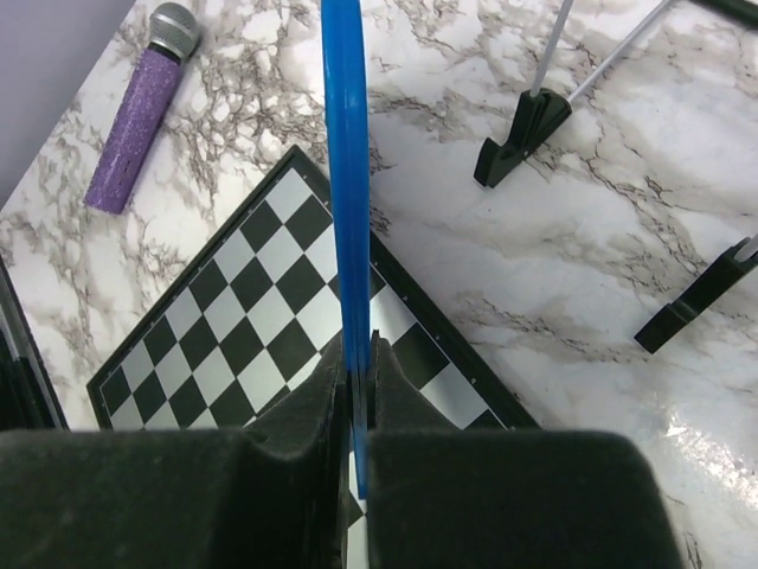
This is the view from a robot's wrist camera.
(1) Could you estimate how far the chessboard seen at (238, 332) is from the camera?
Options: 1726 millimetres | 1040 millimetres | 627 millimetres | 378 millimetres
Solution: 378 millimetres
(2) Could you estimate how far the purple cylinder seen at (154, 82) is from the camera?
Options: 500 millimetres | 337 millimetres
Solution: 500 millimetres
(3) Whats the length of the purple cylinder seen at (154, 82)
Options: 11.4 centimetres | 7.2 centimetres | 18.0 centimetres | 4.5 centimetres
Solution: 18.0 centimetres
